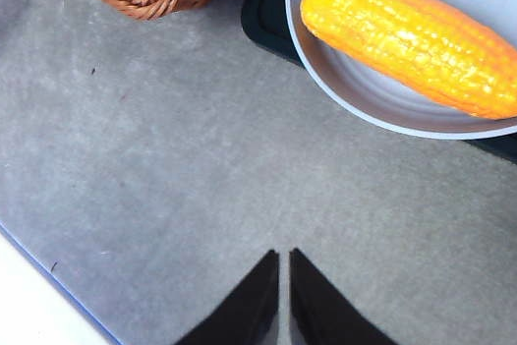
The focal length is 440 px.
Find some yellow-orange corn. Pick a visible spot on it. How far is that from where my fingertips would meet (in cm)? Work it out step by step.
Where the fingertips would meet: at (285, 262), depth ≈ 12.3 cm
Yellow-orange corn: at (388, 25), depth ≈ 22.5 cm
Forward = object depth - fingertip depth = 22.5 - 12.3 = 10.2 cm
Right of the fingertips ≈ 5.3 cm
Down from the fingertips ≈ -9.6 cm
Distance = √(forward² + right² + down²) = √(10.2² + 5.3² + (-9.6)²) = 15.0 cm
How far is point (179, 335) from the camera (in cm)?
29.3
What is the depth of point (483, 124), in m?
0.225
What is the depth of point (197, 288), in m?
0.294
